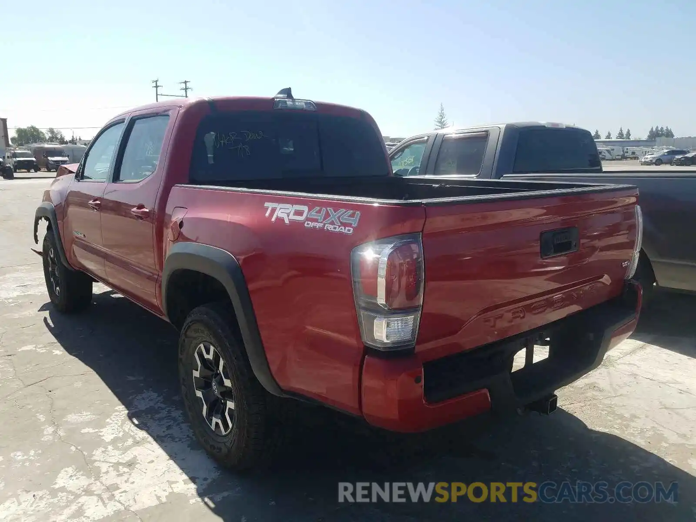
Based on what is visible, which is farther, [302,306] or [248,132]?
[248,132]

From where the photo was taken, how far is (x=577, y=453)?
3123 mm

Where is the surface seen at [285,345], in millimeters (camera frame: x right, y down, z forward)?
(-269, 363, 2385)

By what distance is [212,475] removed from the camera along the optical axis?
2.96 metres

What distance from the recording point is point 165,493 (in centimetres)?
280

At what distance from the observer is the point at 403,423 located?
204cm

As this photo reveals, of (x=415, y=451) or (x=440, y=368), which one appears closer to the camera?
(x=440, y=368)

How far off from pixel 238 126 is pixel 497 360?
2.28 meters

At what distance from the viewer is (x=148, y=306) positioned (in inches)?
150

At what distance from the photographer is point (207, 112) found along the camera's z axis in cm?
352

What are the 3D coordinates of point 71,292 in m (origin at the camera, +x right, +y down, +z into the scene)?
(-2.77, 0.32, 5.54)

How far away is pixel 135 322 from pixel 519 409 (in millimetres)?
4153

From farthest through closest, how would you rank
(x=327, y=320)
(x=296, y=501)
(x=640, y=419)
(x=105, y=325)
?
1. (x=105, y=325)
2. (x=640, y=419)
3. (x=296, y=501)
4. (x=327, y=320)

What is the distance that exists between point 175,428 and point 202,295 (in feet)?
2.82

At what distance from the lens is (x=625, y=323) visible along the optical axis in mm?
2902

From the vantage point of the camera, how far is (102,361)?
4.54m

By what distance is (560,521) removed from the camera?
2.57 metres

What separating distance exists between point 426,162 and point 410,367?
480 centimetres

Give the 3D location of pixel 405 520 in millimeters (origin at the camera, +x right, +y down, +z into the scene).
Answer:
(269, 1215, 2586)

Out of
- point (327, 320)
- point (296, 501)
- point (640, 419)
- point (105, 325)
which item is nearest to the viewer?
point (327, 320)

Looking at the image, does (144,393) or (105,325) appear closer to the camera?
(144,393)

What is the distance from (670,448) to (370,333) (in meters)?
2.26

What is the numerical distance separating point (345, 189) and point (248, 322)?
1835 mm
